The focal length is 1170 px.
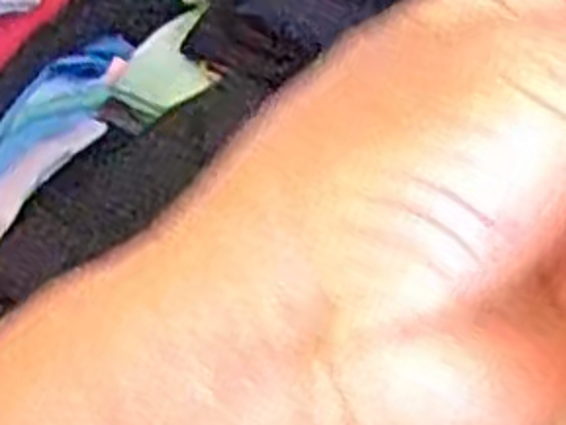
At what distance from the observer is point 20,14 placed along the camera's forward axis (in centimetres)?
69.9

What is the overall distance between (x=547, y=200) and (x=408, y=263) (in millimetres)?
23

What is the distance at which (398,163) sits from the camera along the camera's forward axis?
0.565 ft

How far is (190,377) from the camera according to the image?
175 mm

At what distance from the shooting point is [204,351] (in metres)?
0.174

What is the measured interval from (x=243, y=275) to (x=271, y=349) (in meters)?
0.012

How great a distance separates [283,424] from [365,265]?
0.027 m

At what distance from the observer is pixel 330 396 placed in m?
0.175

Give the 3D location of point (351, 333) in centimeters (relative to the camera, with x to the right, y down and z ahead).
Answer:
(1.0, 1.8, 17.3)

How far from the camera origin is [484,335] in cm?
18.1

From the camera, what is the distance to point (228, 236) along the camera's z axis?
17.4 centimetres

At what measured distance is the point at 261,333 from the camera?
0.173 m

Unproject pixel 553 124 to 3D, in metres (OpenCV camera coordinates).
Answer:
(0.039, -0.013, 0.178)

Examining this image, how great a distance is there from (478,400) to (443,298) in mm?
19

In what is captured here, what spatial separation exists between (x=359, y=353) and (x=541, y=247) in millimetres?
32

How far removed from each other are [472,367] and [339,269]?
0.027 metres

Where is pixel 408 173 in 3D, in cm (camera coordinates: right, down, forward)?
(1.8, -0.6, 17.2)

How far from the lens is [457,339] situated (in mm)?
179
